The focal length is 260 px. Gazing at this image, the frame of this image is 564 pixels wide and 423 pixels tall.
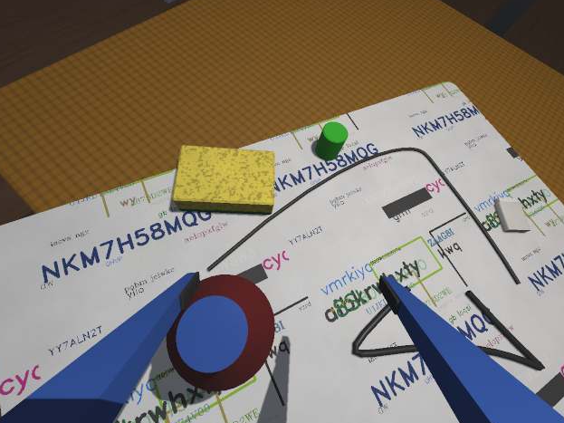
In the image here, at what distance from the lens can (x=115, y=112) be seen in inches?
12.84

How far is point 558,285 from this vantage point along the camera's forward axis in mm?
309

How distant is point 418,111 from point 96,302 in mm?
473

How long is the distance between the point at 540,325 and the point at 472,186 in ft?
0.578

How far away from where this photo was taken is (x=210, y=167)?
27.7 centimetres

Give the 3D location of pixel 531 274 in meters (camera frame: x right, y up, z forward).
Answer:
(0.301, -0.076, 0.311)

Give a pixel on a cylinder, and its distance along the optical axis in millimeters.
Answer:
(330,140), 300 millimeters

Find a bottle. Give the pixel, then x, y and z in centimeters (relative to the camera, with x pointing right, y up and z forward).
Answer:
(222, 333), at (-2.6, -5.3, 11.1)

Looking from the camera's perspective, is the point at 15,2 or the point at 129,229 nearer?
the point at 129,229

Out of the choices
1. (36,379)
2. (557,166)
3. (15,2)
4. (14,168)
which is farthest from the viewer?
(15,2)

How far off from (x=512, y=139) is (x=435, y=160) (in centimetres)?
15.2

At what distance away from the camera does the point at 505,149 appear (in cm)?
38.4

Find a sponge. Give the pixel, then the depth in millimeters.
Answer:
(224, 180), 273 millimeters

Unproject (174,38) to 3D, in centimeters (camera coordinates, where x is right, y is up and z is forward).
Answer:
(-16.2, 26.0, 38.9)

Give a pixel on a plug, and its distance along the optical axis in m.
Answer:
(511, 216), 0.328 m

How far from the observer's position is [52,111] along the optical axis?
31.6 cm

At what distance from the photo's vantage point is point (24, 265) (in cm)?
24.7

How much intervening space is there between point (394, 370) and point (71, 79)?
51.2cm

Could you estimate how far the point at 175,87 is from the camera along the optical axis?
0.354 m

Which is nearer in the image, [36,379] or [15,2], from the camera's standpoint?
[36,379]

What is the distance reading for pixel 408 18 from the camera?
485 mm
